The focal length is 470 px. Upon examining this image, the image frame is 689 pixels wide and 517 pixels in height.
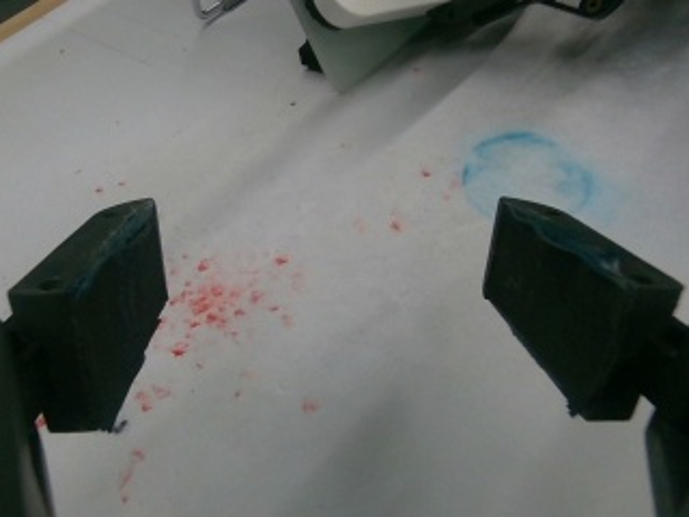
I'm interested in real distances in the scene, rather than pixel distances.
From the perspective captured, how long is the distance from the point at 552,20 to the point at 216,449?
249mm

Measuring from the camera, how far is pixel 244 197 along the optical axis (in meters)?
0.20

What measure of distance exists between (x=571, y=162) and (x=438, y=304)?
0.268 ft

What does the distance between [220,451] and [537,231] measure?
0.360ft

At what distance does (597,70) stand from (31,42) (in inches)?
14.60

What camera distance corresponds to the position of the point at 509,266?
0.340ft

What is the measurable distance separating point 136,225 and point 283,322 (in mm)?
78

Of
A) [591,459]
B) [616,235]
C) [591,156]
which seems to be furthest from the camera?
[591,156]

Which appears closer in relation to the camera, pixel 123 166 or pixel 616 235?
pixel 616 235

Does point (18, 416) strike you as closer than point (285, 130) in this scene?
Yes

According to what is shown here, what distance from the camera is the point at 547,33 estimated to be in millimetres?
237

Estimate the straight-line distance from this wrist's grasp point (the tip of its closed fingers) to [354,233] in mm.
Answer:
76

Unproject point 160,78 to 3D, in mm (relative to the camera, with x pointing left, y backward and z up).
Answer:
(111, -271, 108)

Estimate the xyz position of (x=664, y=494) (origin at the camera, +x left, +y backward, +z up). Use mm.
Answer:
(-45, -70, -33)

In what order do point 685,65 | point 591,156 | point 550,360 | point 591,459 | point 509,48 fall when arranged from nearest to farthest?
point 550,360 → point 591,459 → point 591,156 → point 685,65 → point 509,48

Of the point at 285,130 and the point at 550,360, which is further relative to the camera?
the point at 285,130

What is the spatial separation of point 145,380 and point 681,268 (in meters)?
0.18

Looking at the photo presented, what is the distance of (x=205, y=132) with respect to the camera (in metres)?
0.23

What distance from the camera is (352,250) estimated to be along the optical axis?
178 mm

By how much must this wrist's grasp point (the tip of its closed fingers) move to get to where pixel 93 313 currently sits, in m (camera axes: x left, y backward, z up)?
(0.037, 0.033, -0.014)

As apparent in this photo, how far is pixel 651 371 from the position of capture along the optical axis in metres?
0.08

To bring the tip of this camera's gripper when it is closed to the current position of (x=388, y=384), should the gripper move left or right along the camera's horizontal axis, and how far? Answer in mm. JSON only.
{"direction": "right", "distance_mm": 19}

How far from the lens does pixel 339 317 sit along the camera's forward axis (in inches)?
6.40

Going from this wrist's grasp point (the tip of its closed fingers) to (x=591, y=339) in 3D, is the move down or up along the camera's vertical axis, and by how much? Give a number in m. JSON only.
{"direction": "down", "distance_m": 0.018}

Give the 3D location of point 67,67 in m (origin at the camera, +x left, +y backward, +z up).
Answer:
(0.186, -0.296, 0.128)

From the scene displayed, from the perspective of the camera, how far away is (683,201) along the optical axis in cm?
17.1

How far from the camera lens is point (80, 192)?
221 millimetres
